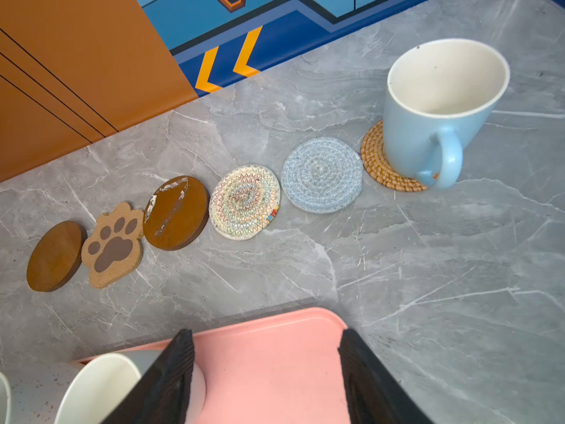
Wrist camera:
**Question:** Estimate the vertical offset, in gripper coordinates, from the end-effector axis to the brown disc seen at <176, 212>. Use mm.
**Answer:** Down 78 mm

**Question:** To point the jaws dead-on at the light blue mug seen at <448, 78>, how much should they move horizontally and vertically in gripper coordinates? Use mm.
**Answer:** Right 170 mm; up 87 mm

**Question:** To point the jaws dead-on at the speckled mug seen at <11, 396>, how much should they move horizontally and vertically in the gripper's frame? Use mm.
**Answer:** Left 223 mm; down 144 mm

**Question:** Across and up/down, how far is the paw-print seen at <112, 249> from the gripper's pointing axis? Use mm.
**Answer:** Left 236 mm; down 131 mm

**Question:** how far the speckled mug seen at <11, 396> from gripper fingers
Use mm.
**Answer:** Around 271 mm

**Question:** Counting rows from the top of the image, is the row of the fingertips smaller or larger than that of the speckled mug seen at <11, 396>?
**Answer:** Smaller

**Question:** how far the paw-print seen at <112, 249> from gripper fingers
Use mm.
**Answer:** Around 358 mm

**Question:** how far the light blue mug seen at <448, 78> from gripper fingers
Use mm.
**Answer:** Around 265 mm

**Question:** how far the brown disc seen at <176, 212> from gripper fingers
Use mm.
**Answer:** Around 290 mm

